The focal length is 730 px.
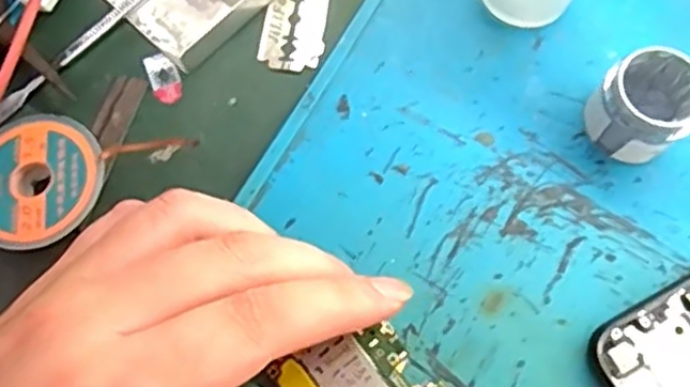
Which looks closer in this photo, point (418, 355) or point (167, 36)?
point (418, 355)

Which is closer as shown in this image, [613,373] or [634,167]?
[613,373]

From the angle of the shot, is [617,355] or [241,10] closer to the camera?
[617,355]

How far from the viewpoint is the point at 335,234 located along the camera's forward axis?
0.803 feet

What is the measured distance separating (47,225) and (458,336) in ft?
0.444

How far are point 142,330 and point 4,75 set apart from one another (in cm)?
10.7

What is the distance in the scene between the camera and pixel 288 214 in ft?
0.808

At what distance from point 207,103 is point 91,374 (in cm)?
11.6

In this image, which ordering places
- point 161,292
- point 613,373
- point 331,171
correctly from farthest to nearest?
point 331,171 > point 613,373 > point 161,292

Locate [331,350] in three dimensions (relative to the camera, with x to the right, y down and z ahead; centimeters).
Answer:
(-0.4, 4.8, 23.0)

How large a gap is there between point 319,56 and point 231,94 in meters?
0.035

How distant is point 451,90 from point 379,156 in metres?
0.037

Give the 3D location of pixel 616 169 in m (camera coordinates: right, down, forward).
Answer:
(0.093, -0.009, 0.252)

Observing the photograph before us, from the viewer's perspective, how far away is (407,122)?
25.6 cm

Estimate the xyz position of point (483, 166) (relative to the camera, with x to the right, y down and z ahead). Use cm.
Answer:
(4.8, -1.0, 25.2)

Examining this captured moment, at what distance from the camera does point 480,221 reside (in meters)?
0.246

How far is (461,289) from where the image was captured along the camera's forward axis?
0.240 meters

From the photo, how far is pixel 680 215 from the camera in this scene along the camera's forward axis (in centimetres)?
24.9

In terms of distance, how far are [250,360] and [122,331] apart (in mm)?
32

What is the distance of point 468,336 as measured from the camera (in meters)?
0.235

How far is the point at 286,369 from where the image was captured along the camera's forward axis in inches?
8.94

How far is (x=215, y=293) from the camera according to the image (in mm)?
190

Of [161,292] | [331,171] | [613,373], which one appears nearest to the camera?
[161,292]
